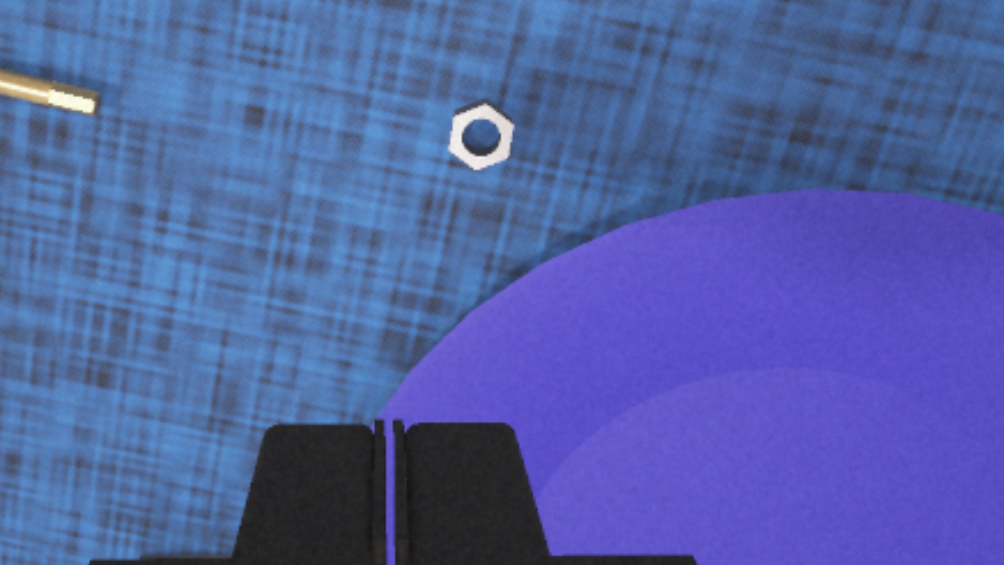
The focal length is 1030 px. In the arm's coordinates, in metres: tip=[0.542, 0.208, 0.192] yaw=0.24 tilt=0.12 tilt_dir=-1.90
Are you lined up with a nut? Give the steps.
Nut: at (488, 152)
Going straight down, the gripper lands at: (422, 174)
Offset right in the image ≈ 0.014 m
Offset up in the image ≈ 0.007 m
Image right, in the arm's axes = (cos(yaw), sin(yaw)) = (cos(0.24), sin(0.24)) = (0.971, 0.238)
Image up, in the arm's axes = (-sin(yaw), cos(yaw)) = (-0.238, 0.971)
Move = offset right × image right + offset up × image up = 0.014 × (0.971, 0.238) + 0.007 × (-0.238, 0.971) = (0.012, 0.010) m
New position = tip + move = (0.542, 0.208) + (0.012, 0.010) = (0.554, 0.218) m
Length of the move = √(0.012² + 0.010²) = 0.016 m
Lined up (within 0.02 m)? 0.016 < 0.02, so yes
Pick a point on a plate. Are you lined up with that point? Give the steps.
Plate: at (828, 455)
Going straight down, the gripper lands at: (422, 174)
Offset right in the image ≈ 0.096 m
Offset up in the image ≈ -0.067 m
Image right, in the arm's axes = (cos(yaw), sin(yaw)) = (cos(0.24), sin(0.24)) = (0.971, 0.238)
Image up, in the arm's axes = (-sin(yaw), cos(yaw)) = (-0.238, 0.971)
Move = offset right × image right + offset up × image up = 0.096 × (0.971, 0.238) + (-0.067) × (-0.238, 0.971) = (0.109, -0.042) m
New position = tip + move = (0.542, 0.208) + (0.109, -0.042) = (0.651, 0.166) m
Length of the move = √(0.109² + (-0.042)²) = 0.117 m
Lined up (within 0.02 m)? 0.117 ≥ 0.02, so no
